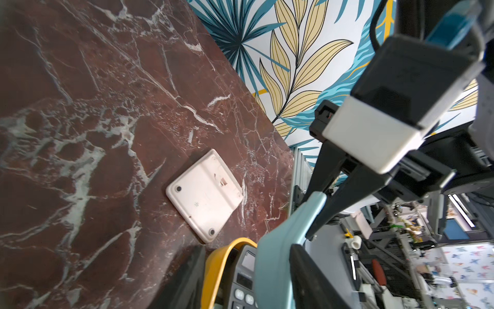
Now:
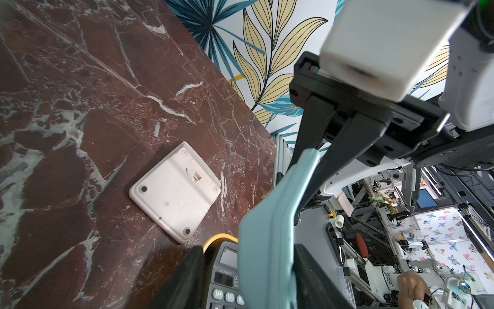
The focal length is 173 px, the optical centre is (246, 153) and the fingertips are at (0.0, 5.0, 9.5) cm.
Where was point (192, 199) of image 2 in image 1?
[218, 202]
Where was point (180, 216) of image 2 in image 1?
[207, 217]
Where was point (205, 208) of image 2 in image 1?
[229, 213]
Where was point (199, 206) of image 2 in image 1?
[223, 210]
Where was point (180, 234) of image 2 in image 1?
[205, 234]
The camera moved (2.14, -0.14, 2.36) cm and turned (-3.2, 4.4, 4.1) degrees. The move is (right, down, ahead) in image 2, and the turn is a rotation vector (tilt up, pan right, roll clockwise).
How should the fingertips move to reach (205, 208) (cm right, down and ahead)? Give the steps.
Match in image 1: (229, 213)
Lens distortion: small, but non-square pixels can throw off triangulation
Estimated depth ~ 31.7 cm
Right of the camera ~ -7.4 cm
Down from the camera ~ 9.4 cm
Offset = (right, down, depth) - fingertips = (-7.4, 9.4, 31.7) - (0.0, 5.0, 9.5) = (-7.4, 4.4, 22.2) cm
Between the fingers? no
